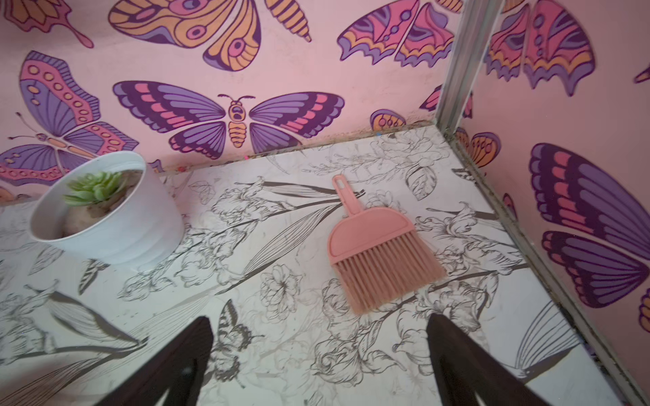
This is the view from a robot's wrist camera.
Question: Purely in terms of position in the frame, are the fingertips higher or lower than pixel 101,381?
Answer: higher

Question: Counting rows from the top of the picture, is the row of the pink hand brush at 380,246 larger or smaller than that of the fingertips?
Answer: smaller

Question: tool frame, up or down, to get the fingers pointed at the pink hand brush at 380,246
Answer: down

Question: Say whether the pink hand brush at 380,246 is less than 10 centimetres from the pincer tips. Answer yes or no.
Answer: no

